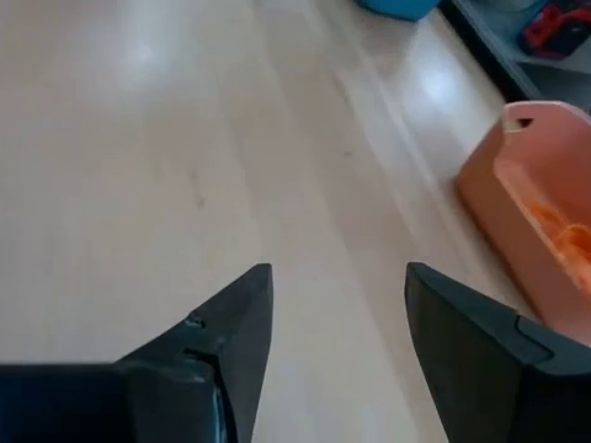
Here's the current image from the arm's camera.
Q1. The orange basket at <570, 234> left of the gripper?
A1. Nope

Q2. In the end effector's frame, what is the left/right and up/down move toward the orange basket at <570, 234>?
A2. 6.6 in to the right, 1.7 in down

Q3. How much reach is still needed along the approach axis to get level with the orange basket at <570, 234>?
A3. 5.8 in

